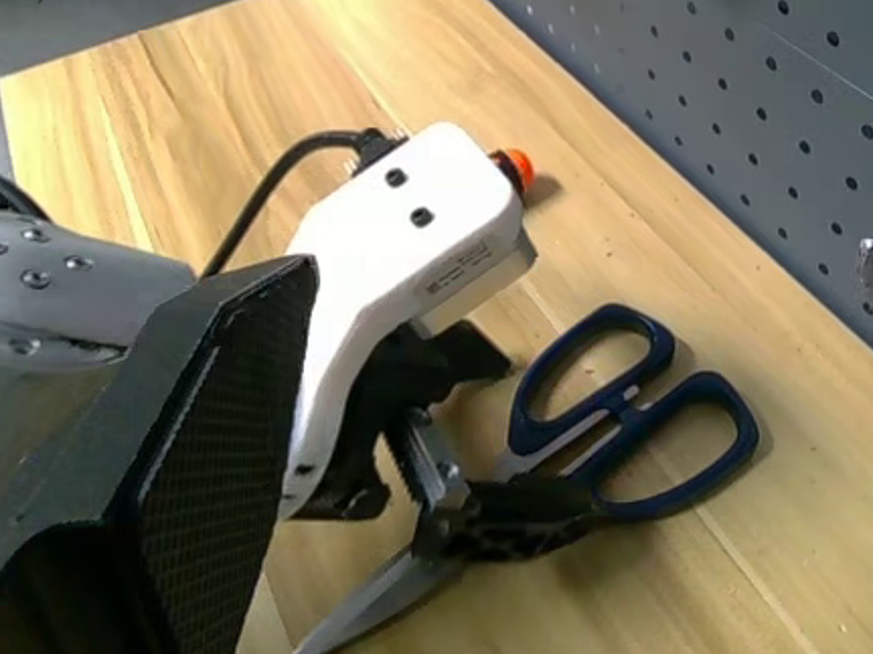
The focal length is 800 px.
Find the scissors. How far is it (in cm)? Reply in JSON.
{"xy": [408, 578], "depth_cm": 25.0}
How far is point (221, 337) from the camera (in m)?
0.073
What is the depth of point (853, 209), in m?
0.311
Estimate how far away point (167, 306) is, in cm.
7.8
